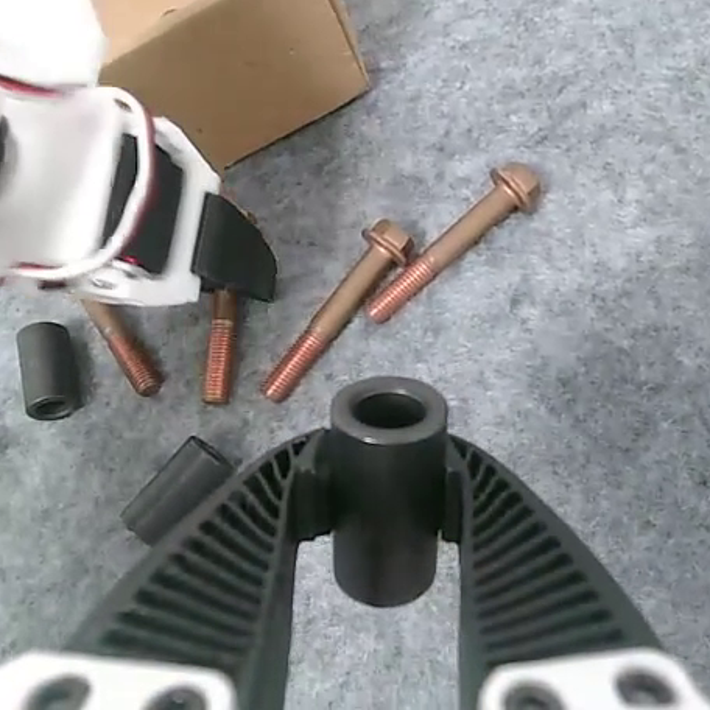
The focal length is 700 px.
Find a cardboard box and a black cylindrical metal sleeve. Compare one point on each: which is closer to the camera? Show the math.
Cardboard box: at (240, 52), depth ≈ 25.3 cm
Black cylindrical metal sleeve: at (385, 441), depth ≈ 9.9 cm
Compare the depths: 9.9 < 25.3
Answer: black cylindrical metal sleeve
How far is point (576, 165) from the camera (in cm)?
25.7
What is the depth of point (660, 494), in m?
0.207
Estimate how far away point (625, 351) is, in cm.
22.7
